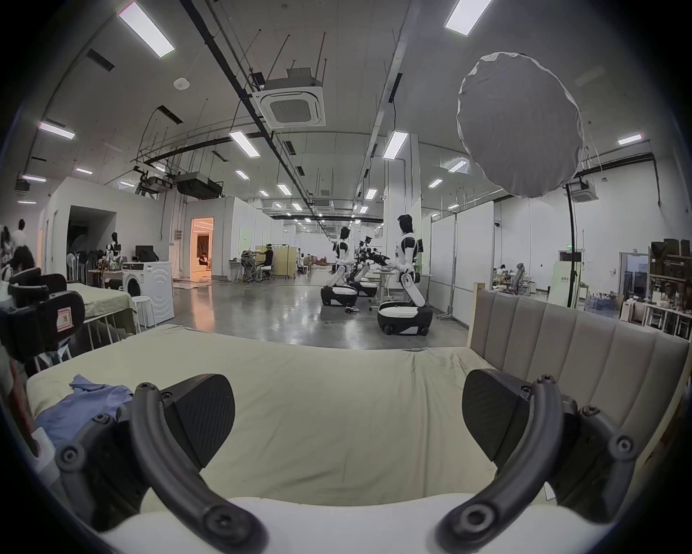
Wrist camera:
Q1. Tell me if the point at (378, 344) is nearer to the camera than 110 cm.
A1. No

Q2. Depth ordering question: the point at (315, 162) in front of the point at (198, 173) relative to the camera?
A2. No

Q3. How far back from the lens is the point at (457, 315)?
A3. 300 cm

